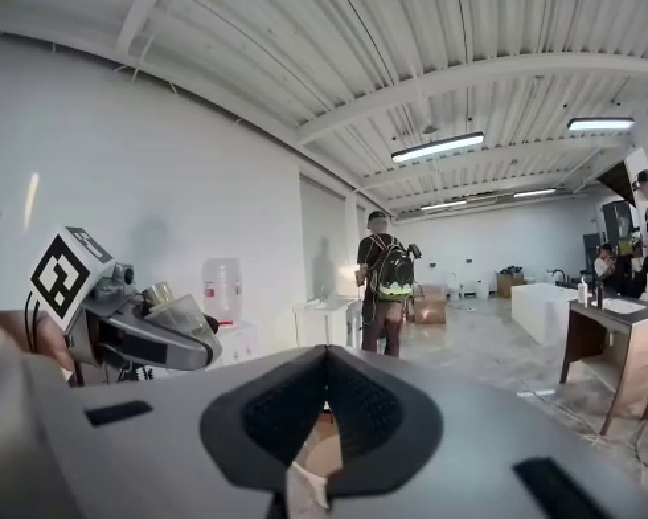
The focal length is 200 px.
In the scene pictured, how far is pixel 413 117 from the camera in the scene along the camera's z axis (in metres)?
2.09

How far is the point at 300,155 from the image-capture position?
106.14 inches

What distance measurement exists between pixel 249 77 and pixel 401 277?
2307 mm

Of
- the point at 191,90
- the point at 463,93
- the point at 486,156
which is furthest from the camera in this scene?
the point at 486,156

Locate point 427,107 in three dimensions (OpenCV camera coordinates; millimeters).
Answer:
(1223, -1767, 1830)

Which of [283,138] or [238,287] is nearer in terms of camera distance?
[238,287]

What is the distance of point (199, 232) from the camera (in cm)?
146.4

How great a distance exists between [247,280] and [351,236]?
8.720ft

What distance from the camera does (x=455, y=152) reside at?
114.74 inches

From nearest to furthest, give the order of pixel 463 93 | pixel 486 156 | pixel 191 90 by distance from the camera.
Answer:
pixel 191 90, pixel 463 93, pixel 486 156

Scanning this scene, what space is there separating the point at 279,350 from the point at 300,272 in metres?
0.95

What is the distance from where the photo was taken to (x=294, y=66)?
1381mm

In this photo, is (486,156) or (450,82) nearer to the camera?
(450,82)

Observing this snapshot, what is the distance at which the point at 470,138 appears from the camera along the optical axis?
1899mm

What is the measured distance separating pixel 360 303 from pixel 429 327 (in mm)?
1895

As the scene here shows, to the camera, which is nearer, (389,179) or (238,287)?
(238,287)

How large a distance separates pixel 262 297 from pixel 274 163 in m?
1.57

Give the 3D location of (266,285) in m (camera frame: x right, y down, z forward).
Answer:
(-0.594, 0.270, 2.027)

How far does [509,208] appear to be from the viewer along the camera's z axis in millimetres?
4417

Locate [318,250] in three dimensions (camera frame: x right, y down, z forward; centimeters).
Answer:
(-9.3, -13.4, 312.3)

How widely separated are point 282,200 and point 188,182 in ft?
3.65

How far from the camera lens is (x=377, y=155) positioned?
3.10 metres

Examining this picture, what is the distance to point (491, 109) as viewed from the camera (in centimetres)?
170.0
